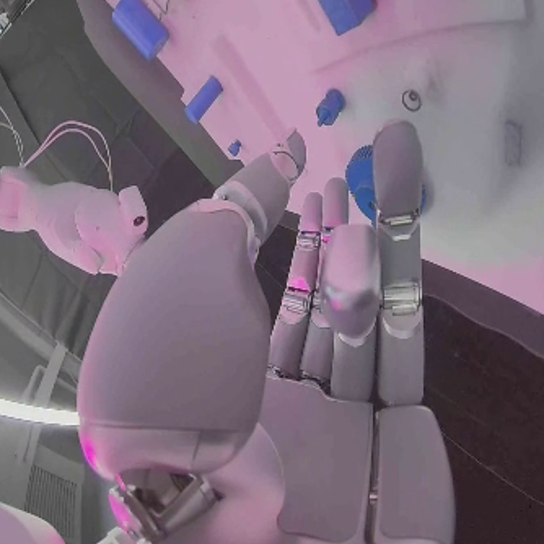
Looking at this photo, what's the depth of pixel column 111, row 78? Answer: 800 millimetres.
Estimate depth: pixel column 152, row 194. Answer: 1043 millimetres.
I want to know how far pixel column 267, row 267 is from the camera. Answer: 1094 millimetres.
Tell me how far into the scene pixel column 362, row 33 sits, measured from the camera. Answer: 70 millimetres.
